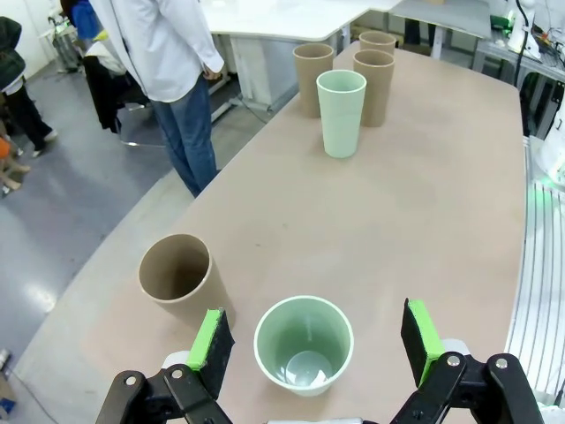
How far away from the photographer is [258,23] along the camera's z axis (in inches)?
49.64

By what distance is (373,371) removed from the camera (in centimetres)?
38.1

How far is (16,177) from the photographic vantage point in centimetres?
224.2

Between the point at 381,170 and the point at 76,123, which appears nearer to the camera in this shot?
the point at 381,170

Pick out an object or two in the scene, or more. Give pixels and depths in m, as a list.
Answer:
- tan cup (177, 278): 0.395 m

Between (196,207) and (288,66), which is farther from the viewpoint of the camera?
(288,66)

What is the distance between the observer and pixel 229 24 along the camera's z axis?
1.30m

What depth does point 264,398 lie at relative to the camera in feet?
1.23

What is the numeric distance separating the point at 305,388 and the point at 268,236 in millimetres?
316

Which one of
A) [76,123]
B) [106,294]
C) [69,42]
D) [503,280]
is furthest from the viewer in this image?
[69,42]

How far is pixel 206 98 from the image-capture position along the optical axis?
126.8 centimetres

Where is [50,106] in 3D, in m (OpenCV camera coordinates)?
(-2.919, -1.397, 3.104)

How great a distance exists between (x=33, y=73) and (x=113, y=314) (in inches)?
224.54

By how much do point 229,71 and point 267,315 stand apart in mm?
2696

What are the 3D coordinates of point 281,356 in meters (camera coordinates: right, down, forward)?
(-0.002, 0.168, 0.365)

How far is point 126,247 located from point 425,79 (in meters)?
1.66

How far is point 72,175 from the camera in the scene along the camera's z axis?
84.45 inches

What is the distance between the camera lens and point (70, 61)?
349.6 cm
